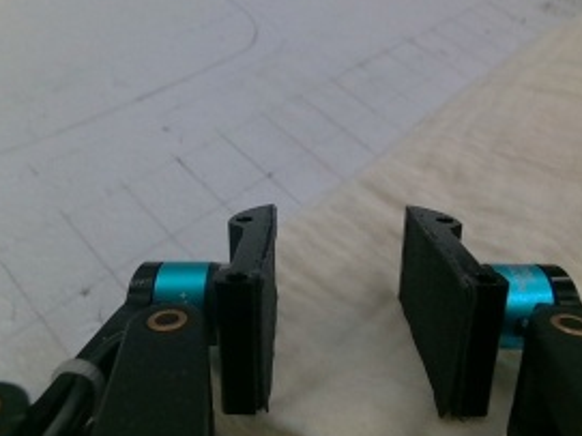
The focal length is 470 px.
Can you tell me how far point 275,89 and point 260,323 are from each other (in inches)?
5.20

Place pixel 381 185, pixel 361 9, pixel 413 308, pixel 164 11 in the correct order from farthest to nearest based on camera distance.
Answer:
1. pixel 361 9
2. pixel 164 11
3. pixel 381 185
4. pixel 413 308

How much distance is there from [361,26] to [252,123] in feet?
0.311

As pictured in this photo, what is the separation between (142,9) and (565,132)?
192mm

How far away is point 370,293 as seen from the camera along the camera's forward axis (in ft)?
0.393

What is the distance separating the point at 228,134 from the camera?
16.8cm

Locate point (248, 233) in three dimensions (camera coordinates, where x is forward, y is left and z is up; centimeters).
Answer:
(9.0, 0.8, -0.3)

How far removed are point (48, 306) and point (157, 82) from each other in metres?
0.096

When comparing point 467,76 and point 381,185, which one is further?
point 467,76

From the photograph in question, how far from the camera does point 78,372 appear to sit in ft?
0.209

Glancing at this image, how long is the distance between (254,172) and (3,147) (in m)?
0.080

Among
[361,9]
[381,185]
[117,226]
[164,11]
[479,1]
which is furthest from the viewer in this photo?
[479,1]

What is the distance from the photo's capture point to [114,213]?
0.139m

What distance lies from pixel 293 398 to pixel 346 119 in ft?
0.395

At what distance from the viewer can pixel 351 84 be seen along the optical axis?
7.80 inches

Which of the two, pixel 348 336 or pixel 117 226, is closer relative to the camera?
pixel 348 336

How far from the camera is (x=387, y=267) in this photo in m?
0.130

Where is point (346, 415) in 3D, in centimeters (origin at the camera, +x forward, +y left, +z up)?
(9.1, -1.1, -3.9)

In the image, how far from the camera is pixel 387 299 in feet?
0.391

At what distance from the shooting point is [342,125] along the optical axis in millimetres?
181

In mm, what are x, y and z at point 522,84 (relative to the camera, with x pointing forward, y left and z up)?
(217, -109, 62)

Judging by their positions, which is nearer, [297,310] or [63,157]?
[297,310]

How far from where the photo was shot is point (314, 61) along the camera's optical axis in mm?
205
